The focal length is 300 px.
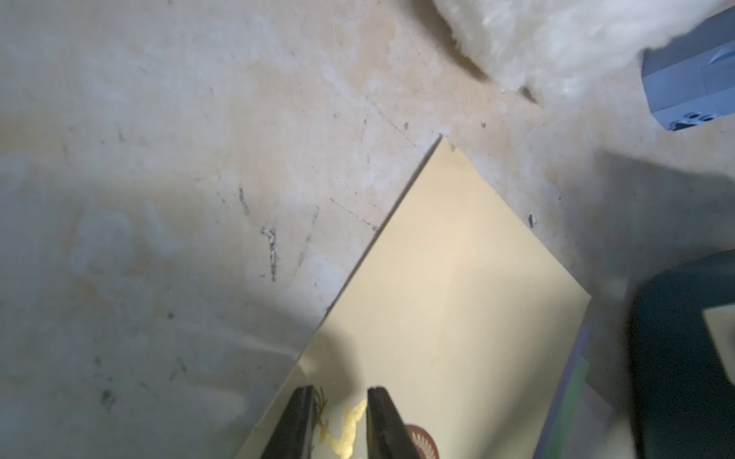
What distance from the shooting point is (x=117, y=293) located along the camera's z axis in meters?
0.075

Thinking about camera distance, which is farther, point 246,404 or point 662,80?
point 662,80

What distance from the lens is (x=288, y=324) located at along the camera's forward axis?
96mm

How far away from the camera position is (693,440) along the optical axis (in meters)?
0.162

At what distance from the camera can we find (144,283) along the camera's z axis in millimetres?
78

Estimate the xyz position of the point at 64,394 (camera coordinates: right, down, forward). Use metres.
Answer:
(-0.076, 0.039, 0.068)

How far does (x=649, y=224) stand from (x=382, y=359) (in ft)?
0.718

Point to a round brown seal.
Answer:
(423,450)

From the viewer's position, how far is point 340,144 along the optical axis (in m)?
0.110

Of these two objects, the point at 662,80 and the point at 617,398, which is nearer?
the point at 617,398

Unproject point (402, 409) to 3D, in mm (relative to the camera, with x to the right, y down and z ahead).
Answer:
(13, 64, 114)

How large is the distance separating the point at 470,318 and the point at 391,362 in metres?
0.042

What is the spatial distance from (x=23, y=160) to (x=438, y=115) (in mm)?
137

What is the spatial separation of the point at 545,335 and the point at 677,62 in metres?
0.196

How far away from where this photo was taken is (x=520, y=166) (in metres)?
0.157

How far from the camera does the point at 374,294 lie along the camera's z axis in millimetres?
112

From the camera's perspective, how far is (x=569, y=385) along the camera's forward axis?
0.163 meters

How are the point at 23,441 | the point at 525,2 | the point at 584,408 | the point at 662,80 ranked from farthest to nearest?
the point at 662,80, the point at 584,408, the point at 525,2, the point at 23,441
